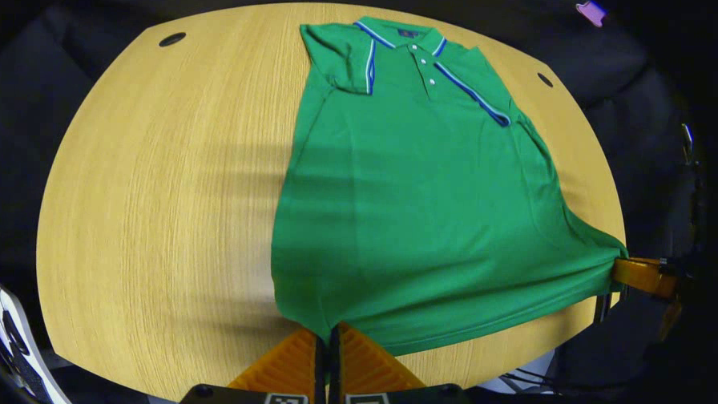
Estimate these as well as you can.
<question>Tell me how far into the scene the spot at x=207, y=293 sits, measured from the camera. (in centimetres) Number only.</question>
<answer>18.0</answer>
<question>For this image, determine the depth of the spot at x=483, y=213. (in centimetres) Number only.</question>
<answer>25.9</answer>
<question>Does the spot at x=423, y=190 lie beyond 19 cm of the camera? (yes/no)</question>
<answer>yes</answer>
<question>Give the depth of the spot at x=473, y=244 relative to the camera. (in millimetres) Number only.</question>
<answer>241</answer>
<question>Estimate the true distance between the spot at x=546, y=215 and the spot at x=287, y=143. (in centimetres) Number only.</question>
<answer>33.6</answer>
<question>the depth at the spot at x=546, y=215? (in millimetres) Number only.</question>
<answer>277</answer>
